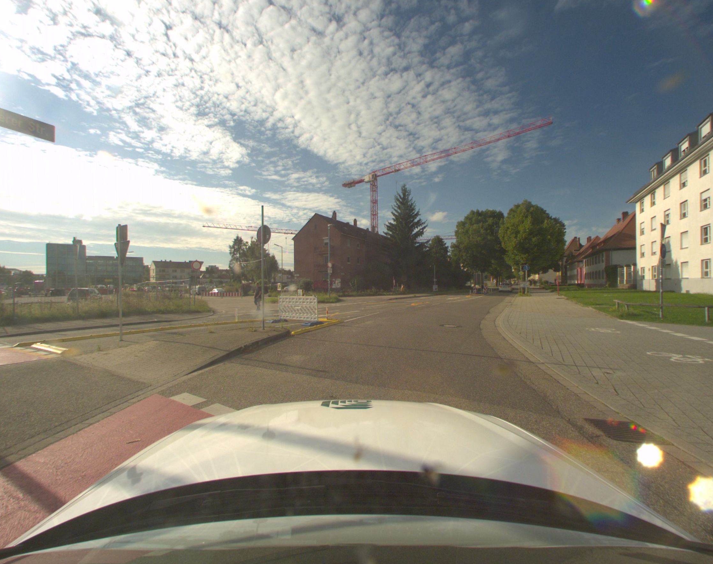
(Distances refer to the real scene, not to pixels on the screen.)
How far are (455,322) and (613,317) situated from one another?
6788 mm

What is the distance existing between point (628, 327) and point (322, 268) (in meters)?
40.7

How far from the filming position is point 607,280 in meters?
57.3

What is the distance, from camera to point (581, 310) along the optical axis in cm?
1683

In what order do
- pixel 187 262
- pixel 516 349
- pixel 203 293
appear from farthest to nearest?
1. pixel 203 293
2. pixel 187 262
3. pixel 516 349

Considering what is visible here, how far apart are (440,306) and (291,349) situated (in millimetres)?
15466

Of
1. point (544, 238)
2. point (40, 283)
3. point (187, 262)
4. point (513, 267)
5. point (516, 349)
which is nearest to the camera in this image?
point (516, 349)

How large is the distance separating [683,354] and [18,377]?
41.4ft

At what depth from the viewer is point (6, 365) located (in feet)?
18.2

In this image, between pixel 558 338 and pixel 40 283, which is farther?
pixel 40 283

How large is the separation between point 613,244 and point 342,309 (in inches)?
2329

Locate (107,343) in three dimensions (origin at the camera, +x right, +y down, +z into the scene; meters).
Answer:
(-6.68, 1.62, 7.92)

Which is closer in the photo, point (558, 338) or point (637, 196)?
point (558, 338)

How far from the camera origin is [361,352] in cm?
687

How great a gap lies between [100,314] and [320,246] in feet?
123

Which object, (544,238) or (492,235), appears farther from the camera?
(492,235)

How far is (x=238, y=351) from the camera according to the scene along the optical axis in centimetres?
667

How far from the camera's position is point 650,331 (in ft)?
32.5

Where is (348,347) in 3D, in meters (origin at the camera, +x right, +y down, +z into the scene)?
(-0.22, 1.56, 7.45)

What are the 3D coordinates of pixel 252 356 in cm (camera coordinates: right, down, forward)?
(-223, 155, 643)

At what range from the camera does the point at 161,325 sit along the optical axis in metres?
11.9

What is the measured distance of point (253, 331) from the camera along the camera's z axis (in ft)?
29.3

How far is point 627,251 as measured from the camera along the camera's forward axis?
55154mm
